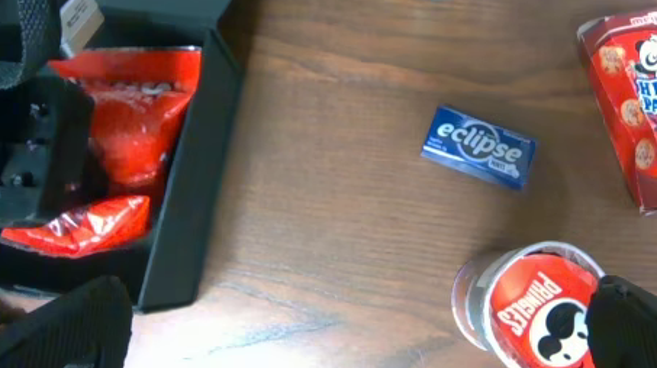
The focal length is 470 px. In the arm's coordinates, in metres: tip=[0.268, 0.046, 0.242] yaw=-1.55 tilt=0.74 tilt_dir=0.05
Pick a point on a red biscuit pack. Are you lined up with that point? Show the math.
Red biscuit pack: at (656, 97)
Spot straight below the gripper: (366, 297)
Error right in the picture ≈ 0.202 m
Error up in the picture ≈ 0.134 m
Picture right, in the arm's axes = (cos(yaw), sin(yaw)) = (cos(-1.55), sin(-1.55)) = (0.021, -1.000)
Picture up, in the arm's axes = (-sin(yaw), cos(yaw)) = (1.000, 0.021)
Move = error right × picture right + error up × picture up = 0.202 × (0.021, -1.000) + 0.134 × (1.000, 0.021) = (0.138, -0.199) m
Target = tip + move = (0.268, 0.046) + (0.138, -0.199) = (0.406, -0.153) m
Length of the move = √(0.138² + (-0.199)²) = 0.242 m
Lined up (within 0.02 m)? 0.242 ≥ 0.02, so no
